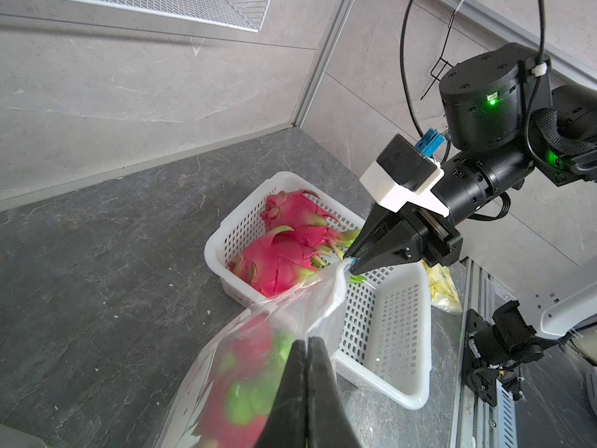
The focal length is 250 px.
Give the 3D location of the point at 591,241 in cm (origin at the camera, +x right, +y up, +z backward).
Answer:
(77.2, -4.4, -63.2)

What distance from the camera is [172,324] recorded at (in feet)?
1.19

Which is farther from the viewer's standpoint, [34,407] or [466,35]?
[466,35]

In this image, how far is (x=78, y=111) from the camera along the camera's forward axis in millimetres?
393

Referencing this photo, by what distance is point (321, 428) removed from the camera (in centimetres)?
5.9

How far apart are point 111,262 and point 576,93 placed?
57.3 cm

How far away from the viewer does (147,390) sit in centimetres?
31.2

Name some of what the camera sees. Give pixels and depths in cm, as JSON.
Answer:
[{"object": "white perforated basket", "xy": [377, 388], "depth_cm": 30.7}]

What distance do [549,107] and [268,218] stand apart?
1.172 ft

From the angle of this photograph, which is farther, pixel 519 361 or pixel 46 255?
pixel 519 361

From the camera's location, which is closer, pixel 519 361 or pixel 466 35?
pixel 519 361

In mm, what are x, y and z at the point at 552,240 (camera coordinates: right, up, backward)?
(715, -42, -680)

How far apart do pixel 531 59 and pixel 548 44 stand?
0.57m

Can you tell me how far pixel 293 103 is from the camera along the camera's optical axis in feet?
2.80

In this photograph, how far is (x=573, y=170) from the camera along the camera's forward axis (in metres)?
0.20

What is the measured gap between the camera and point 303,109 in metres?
0.89

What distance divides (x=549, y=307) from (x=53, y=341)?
70.6cm

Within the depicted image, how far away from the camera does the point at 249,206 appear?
409 mm
